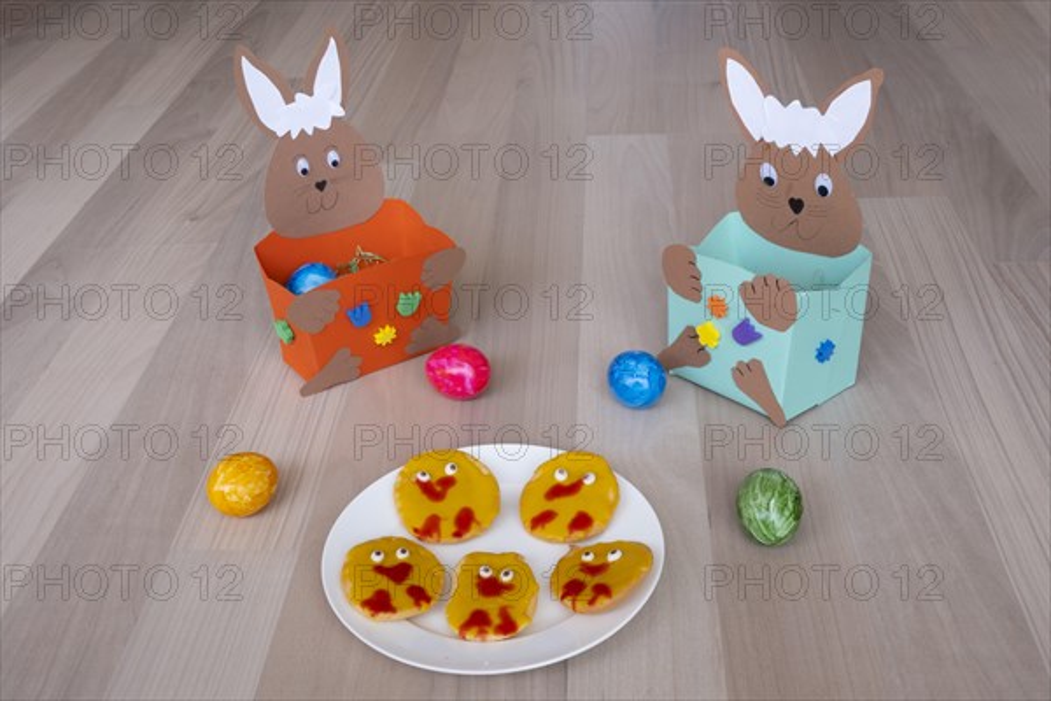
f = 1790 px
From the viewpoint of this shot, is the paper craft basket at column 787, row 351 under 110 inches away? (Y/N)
Y
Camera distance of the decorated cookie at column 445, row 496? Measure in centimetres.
135.0 centimetres
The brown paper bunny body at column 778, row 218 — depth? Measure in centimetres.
143.6 centimetres
